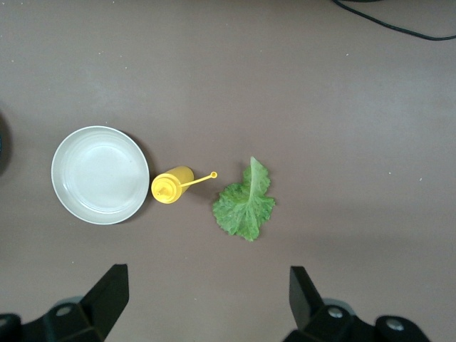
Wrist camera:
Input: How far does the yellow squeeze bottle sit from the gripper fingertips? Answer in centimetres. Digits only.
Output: 26.6
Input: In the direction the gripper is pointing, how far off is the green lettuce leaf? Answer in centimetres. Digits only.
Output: 37.6
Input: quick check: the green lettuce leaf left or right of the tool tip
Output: right
